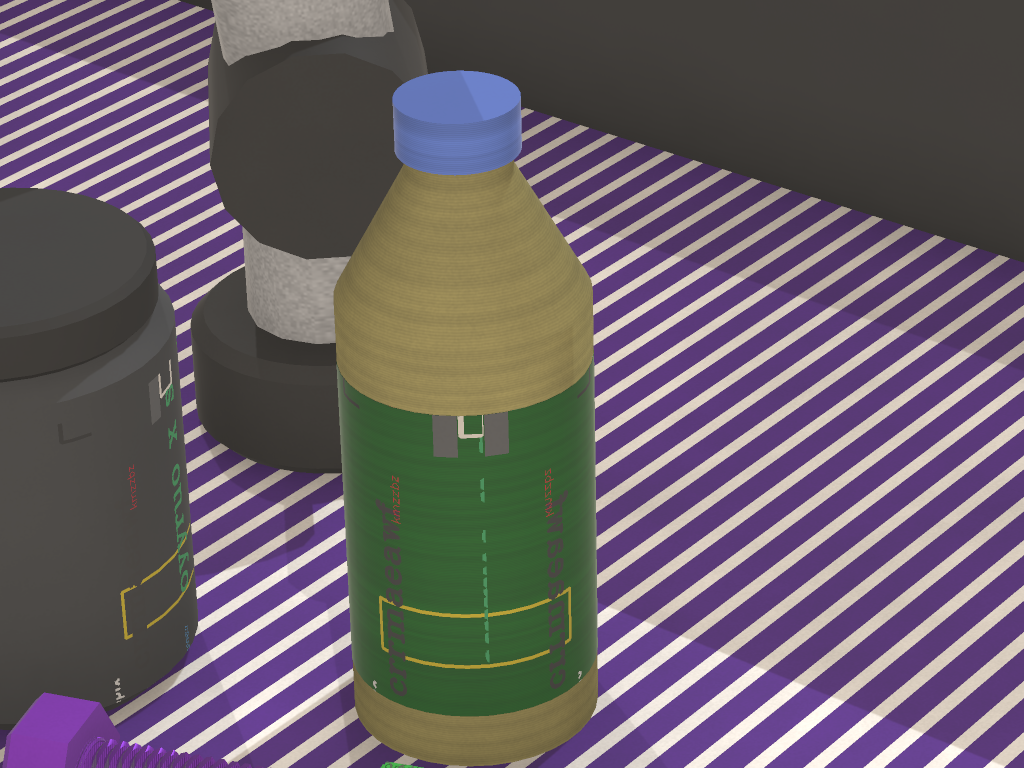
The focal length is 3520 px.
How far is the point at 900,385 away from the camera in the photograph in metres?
1.041

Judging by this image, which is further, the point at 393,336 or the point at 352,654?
the point at 352,654

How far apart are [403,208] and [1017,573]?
0.733 feet

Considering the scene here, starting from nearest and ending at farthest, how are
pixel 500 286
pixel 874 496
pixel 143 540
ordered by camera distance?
pixel 500 286
pixel 143 540
pixel 874 496

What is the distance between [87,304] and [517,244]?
107mm

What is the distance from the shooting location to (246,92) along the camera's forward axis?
0.947m

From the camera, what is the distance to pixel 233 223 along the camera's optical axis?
114.4cm

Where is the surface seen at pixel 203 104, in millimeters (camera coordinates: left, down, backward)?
(107, -97, -1226)

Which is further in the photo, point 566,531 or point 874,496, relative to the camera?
point 874,496

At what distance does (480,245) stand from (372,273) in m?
0.028

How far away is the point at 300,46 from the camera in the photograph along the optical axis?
37.36 inches

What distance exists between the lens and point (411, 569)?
2.797 feet

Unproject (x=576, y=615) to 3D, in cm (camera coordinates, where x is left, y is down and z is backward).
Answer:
(-1.6, 5.7, -87.1)

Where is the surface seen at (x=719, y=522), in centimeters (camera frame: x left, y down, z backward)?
(-5.7, 3.8, -97.5)

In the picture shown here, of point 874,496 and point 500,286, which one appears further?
point 874,496

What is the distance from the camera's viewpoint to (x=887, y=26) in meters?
1.111

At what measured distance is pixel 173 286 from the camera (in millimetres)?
1107

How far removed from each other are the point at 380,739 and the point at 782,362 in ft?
0.737

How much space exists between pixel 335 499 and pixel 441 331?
0.589ft

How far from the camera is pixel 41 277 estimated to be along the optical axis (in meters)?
0.861

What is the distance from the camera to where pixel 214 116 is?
96.4 centimetres

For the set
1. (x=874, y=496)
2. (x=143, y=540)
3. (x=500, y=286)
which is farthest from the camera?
(x=874, y=496)

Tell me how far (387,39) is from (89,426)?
0.550 ft
